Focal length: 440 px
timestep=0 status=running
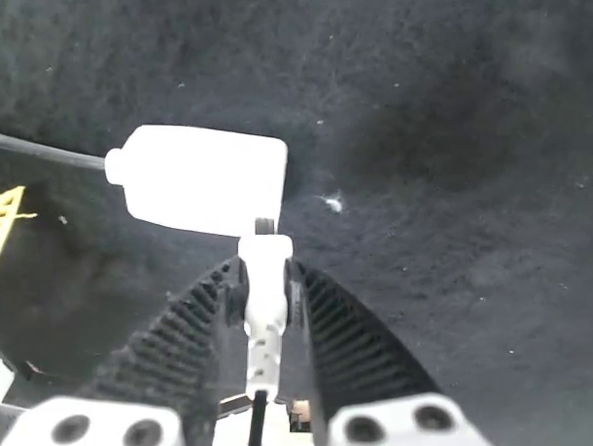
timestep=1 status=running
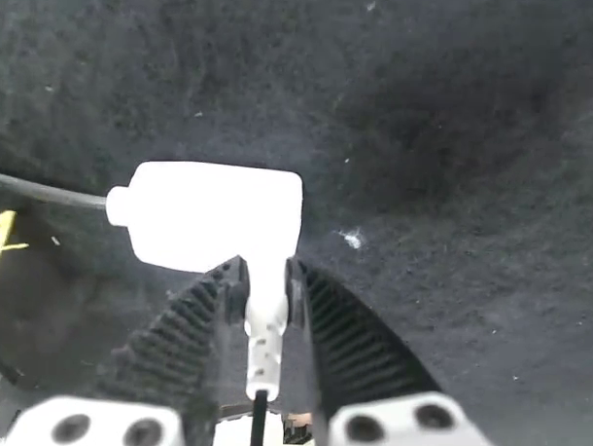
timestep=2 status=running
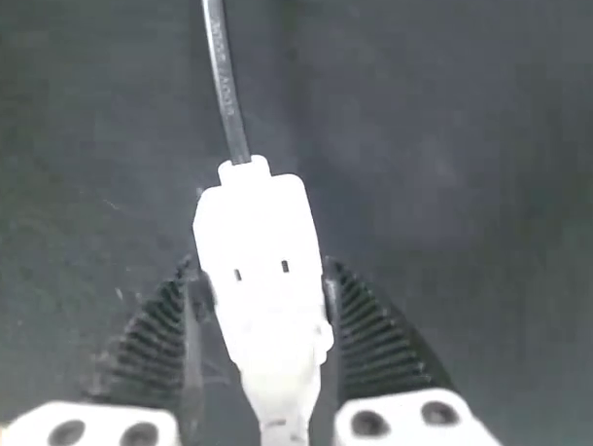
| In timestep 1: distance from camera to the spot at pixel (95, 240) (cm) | 15 |
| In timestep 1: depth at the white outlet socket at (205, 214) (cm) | 13 |
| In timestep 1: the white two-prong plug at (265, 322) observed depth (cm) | 12 |
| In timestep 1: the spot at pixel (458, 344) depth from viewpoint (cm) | 19 |
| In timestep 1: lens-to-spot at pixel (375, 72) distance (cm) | 10 |
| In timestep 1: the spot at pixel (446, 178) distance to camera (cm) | 13 |
